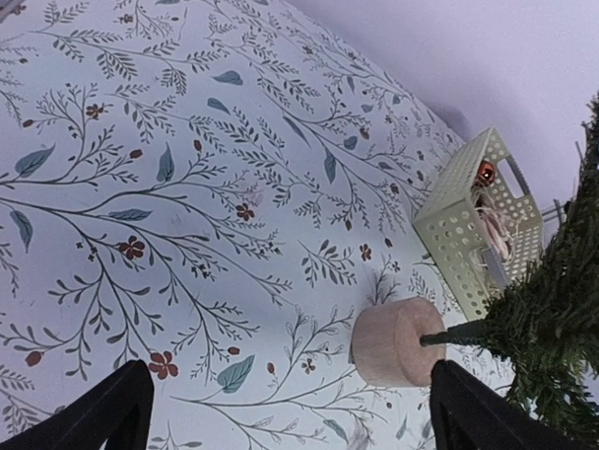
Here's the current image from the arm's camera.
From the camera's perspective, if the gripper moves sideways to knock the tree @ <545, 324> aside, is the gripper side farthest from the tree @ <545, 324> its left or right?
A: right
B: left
B
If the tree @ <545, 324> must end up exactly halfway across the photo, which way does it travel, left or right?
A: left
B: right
A
